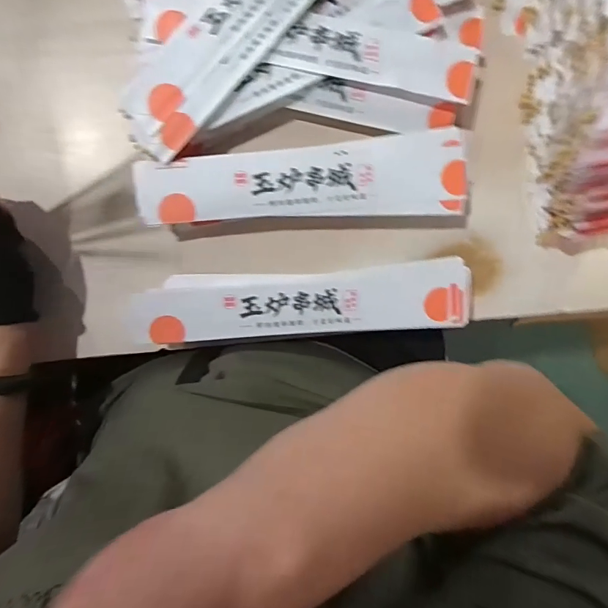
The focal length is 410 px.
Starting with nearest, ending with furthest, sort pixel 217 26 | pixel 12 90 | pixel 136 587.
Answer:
pixel 136 587
pixel 217 26
pixel 12 90

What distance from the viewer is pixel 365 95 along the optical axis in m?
0.364

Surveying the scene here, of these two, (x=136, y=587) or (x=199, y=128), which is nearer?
(x=136, y=587)

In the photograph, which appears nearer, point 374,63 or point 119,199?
point 374,63

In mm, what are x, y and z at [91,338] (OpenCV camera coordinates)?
(-206, 33, 400)

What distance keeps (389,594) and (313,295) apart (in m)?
0.230

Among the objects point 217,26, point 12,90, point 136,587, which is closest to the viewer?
point 136,587

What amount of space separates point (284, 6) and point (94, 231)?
0.256 metres

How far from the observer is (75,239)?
15.20 inches

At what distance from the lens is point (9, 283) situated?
0.343m

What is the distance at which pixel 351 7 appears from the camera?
1.152 feet

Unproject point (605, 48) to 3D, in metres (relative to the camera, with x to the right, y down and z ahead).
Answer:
(0.217, -0.184, 0.297)

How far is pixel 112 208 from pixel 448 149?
0.310m

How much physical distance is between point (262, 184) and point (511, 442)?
269 mm

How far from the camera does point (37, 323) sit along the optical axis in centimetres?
36.9

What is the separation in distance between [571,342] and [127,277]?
3.621 feet

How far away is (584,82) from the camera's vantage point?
32.1 centimetres

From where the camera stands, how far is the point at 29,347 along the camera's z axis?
14.27 inches

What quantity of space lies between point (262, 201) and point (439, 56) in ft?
0.640

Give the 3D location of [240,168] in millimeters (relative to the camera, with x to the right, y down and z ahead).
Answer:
(-54, -116, 354)

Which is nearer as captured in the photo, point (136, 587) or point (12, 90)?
point (136, 587)

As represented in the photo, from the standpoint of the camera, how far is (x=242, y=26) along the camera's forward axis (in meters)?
0.337

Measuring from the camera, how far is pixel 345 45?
13.61 inches
